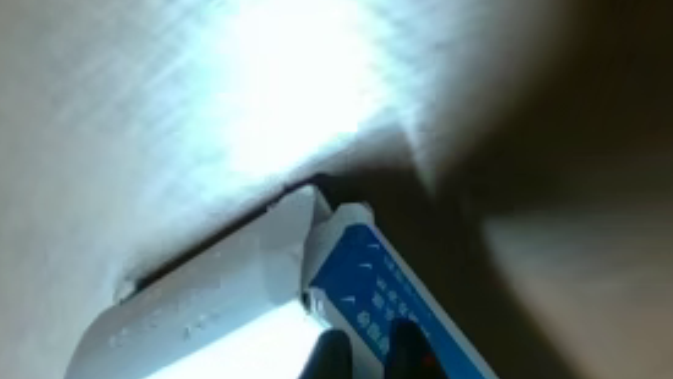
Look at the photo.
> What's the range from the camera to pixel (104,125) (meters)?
0.115 m.
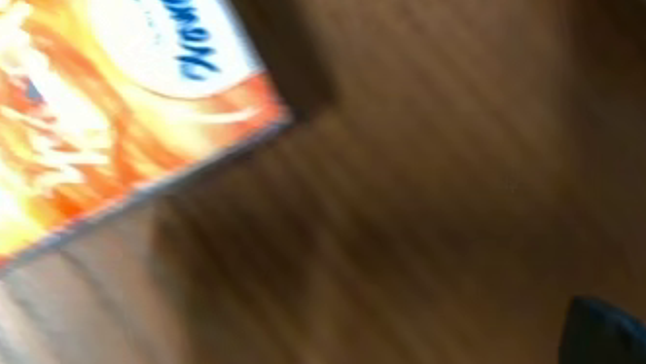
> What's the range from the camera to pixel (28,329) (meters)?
0.137 m.
